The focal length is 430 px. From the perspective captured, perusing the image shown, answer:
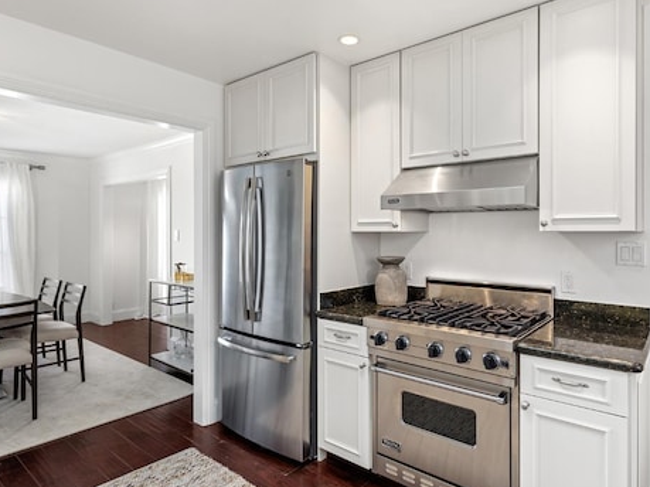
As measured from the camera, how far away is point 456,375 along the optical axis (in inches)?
79.3

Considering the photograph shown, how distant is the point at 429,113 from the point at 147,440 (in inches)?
111

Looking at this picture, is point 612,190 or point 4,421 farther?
point 4,421

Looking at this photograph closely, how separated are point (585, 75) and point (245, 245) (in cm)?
212

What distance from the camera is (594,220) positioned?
1.92 meters

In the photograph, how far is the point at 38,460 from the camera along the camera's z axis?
2.75 meters

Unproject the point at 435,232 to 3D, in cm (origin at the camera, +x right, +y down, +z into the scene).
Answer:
(74, -7, 283)

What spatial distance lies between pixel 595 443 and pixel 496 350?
19.4 inches

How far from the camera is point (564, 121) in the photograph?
199cm

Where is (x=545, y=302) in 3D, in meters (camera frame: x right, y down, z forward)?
(1.24, 0.33, 2.34)

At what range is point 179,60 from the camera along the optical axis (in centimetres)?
286

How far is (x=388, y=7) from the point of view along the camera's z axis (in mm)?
2138

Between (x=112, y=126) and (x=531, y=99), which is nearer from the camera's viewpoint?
(x=531, y=99)

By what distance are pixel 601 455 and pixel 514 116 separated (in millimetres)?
1563

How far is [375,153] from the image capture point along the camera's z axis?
2.73 meters

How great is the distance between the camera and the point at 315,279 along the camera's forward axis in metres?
2.67

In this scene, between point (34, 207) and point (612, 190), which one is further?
point (34, 207)

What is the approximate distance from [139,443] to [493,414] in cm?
233

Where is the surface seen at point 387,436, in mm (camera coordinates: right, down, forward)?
(341, 1042, 2302)

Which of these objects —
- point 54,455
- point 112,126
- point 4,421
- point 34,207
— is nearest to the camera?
point 54,455

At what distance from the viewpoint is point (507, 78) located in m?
2.16

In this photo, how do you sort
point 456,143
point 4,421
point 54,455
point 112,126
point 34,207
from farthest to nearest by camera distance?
point 34,207 → point 112,126 → point 4,421 → point 54,455 → point 456,143

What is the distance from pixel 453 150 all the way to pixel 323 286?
3.68 ft
